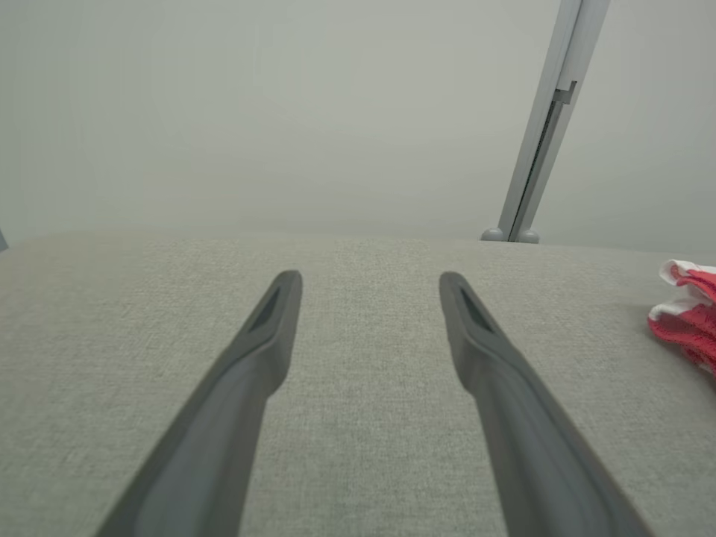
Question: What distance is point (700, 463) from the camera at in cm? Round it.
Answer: 17 cm

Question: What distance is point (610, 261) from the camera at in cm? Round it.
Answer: 35 cm

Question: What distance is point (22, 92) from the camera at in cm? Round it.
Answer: 58 cm

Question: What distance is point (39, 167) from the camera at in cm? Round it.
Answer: 65 cm

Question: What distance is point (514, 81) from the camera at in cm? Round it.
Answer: 54 cm

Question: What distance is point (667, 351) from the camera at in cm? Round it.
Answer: 23 cm

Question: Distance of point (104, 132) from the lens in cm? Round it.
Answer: 61 cm

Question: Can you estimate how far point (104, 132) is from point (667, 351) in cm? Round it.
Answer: 79 cm

